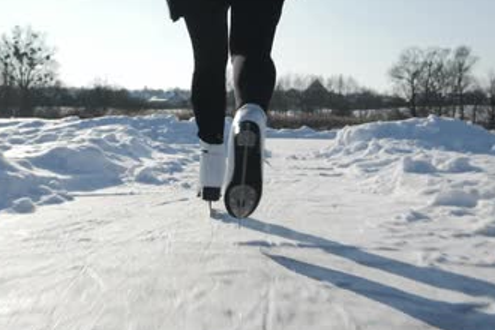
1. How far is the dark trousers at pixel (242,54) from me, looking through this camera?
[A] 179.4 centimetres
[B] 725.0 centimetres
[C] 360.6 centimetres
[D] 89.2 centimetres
[A] 179.4 centimetres
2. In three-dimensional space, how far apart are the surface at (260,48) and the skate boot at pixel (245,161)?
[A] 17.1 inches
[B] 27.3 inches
[A] 17.1 inches
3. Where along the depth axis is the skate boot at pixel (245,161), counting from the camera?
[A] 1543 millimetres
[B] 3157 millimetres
[A] 1543 millimetres
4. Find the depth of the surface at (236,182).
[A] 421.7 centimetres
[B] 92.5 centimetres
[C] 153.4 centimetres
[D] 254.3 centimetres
[C] 153.4 centimetres
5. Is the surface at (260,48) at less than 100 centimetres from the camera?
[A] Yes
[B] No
[B] No
